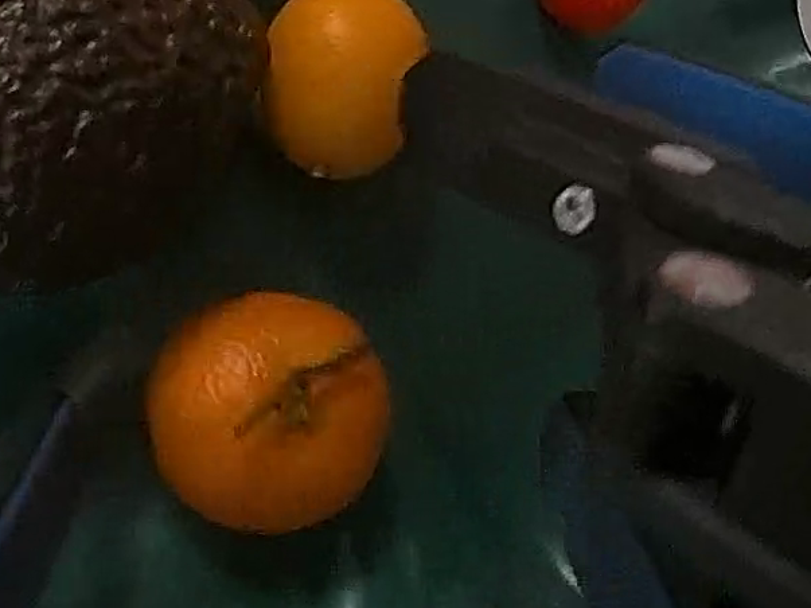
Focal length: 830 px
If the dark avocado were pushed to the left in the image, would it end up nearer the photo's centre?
No
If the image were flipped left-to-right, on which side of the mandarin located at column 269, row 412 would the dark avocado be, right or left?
Right
